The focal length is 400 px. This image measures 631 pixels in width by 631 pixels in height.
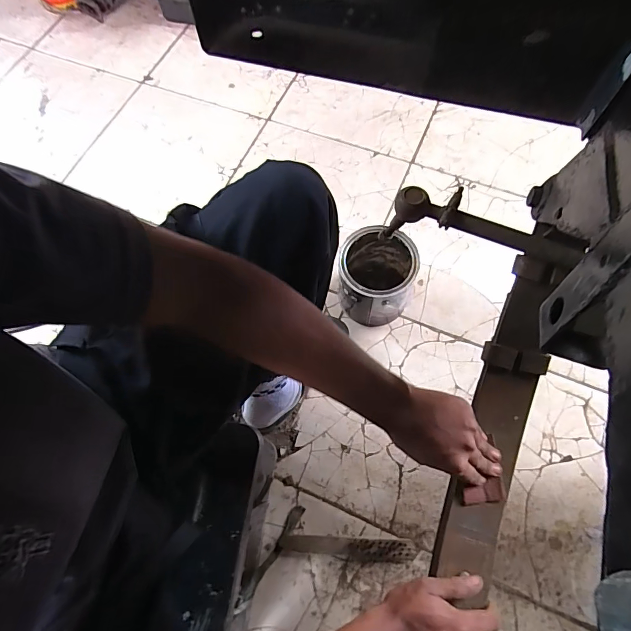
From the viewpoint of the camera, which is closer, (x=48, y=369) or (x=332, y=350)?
(x=48, y=369)

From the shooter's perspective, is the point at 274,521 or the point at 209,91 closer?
the point at 274,521

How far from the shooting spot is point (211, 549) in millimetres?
507

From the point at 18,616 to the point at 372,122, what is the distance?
1168 millimetres

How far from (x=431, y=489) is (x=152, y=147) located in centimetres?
107.8

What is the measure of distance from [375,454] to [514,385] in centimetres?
34.9

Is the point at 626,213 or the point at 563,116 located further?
the point at 563,116

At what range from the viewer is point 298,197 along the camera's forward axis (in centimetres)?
41.3

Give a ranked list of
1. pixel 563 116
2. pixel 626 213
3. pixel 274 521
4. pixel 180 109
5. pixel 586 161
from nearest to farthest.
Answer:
pixel 626 213, pixel 586 161, pixel 563 116, pixel 274 521, pixel 180 109

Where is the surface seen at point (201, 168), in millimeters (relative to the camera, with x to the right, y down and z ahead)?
(-296, -385, 1073)

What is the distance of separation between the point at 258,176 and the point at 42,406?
289 mm

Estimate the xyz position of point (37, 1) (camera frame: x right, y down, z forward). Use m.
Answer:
(-0.810, -0.916, 1.218)

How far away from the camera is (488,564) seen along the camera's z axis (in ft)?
1.50

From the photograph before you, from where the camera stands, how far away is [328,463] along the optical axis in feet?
2.48

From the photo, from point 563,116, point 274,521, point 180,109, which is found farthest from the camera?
point 180,109

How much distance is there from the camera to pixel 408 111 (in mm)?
1100

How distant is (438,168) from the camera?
1020 millimetres

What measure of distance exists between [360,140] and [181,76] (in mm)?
539

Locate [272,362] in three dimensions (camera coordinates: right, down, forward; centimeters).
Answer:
(-4.0, 4.6, 38.7)

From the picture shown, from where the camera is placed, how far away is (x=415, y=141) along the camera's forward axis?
1054mm

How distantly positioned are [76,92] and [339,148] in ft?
2.48

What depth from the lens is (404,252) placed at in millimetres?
816

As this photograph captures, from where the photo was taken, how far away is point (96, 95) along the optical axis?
1148 mm
